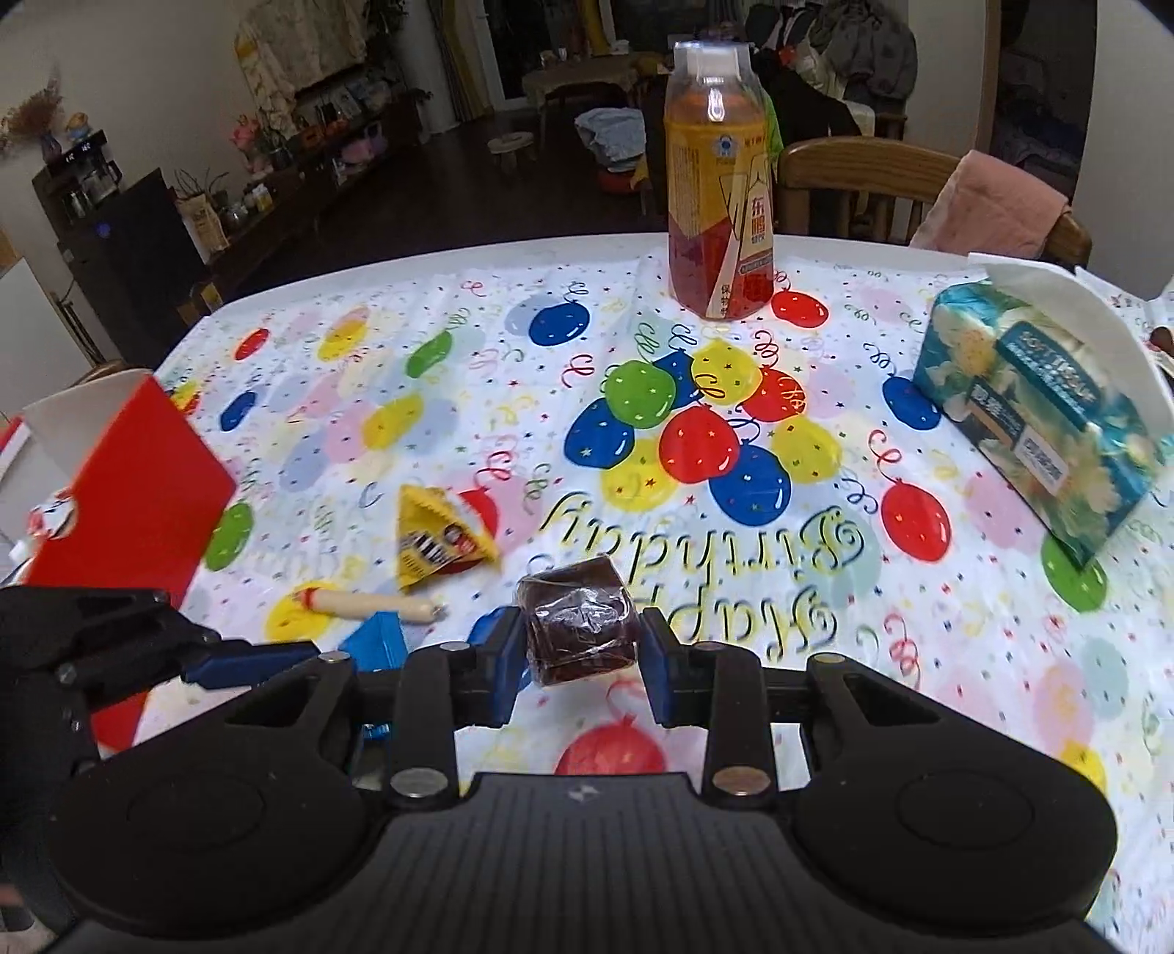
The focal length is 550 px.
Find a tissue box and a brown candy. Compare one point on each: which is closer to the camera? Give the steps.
Tissue box: pixel (1029, 362), depth ≈ 19.4 cm
Brown candy: pixel (580, 614), depth ≈ 13.8 cm
Compare the depths: 13.8 < 19.4
Answer: brown candy
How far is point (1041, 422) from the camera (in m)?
0.195
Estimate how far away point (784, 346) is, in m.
0.324
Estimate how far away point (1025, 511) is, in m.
0.220
